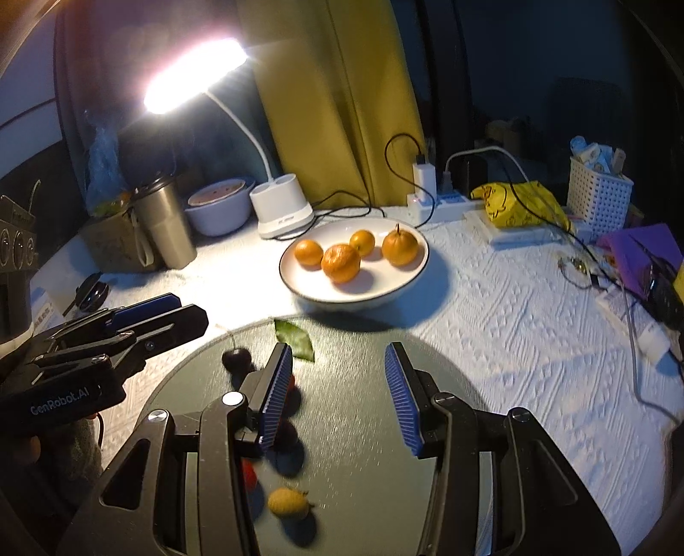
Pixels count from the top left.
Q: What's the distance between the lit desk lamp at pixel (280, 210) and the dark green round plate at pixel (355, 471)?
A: Around 42 cm.
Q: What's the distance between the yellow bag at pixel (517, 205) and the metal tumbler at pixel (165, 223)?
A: Around 52 cm.
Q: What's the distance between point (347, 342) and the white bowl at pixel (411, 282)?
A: Around 8 cm.
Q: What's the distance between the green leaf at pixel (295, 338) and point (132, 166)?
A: Around 51 cm.
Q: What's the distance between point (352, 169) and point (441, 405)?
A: Around 43 cm.
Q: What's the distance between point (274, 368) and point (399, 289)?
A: Around 17 cm.
